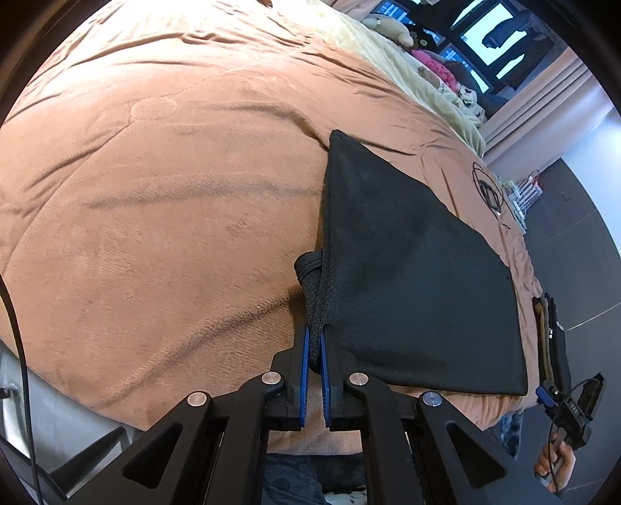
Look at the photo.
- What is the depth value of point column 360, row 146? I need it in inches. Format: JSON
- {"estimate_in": 11.3}
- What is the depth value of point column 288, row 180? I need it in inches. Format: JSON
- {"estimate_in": 7.9}
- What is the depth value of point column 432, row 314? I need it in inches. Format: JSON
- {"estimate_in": 8.4}
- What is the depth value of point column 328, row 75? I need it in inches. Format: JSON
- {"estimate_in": 17.2}
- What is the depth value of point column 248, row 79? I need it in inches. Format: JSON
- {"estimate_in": 10.2}
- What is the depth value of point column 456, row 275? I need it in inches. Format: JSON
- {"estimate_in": 10.5}
